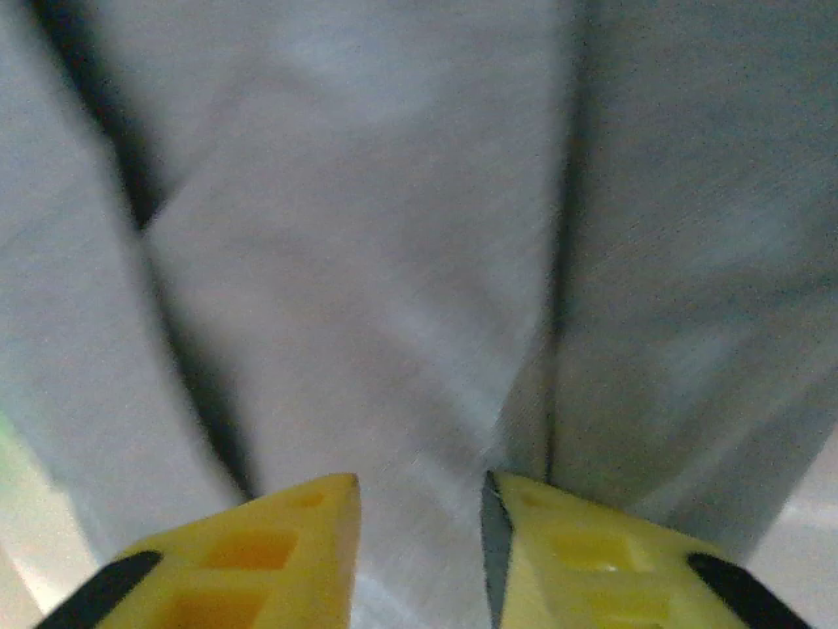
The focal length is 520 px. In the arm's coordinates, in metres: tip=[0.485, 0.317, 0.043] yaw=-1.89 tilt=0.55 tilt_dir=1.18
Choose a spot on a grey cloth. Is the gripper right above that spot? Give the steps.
Grey cloth: at (350, 239)
Going straight down, the gripper lands at: (472, 439)
Offset right in the image ≈ -0.030 m
Offset up in the image ≈ 0.039 m
Image right, in the arm's axes = (cos(yaw), sin(yaw)) = (cos(-1.89), sin(-1.89)) = (-0.314, -0.949)
Image up, in the arm's axes = (-sin(yaw), cos(yaw)) = (0.949, -0.314)
Move = offset right × image right + offset up × image up = -0.030 × (-0.314, -0.949) + 0.039 × (0.949, -0.314) = (0.046, 0.016) m
Goal = tip + move = (0.485, 0.317) + (0.046, 0.016) = (0.531, 0.333) m
Length of the move = √(0.046² + 0.016²) = 0.049 m
Lined up (within 0.02 m)? 0.049 ≥ 0.02, so no
